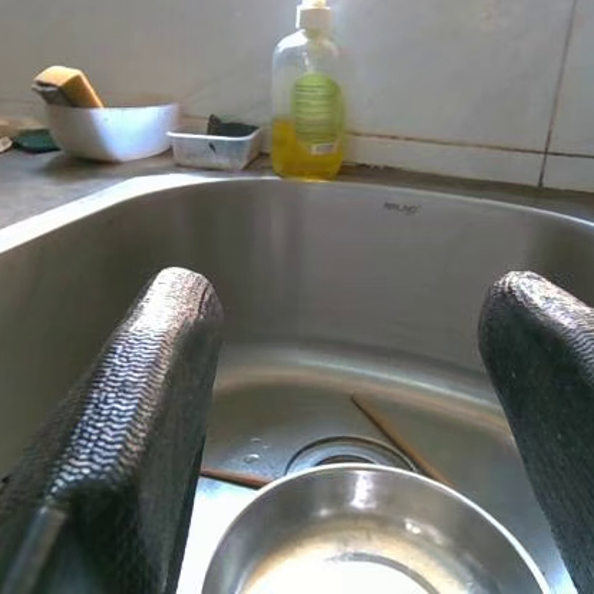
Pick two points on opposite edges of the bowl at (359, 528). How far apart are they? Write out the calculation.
Actual size ≈ 15.0 cm
Edge pixels: (228, 528), (505, 528)
Apparent size = 505 - 228 = 277 px
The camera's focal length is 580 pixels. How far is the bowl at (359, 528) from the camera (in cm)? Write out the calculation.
Depth = focal length * actual size / apparent size = 580 * 15.0 / 277 = 31.4 cm
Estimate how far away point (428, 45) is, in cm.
53.4
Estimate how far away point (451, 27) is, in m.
0.523
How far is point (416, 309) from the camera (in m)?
0.546
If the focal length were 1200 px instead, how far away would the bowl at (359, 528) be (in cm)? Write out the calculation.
Depth = focal length * actual size / apparent size = 1200 * 15.0 / 277 = 65.0 cm
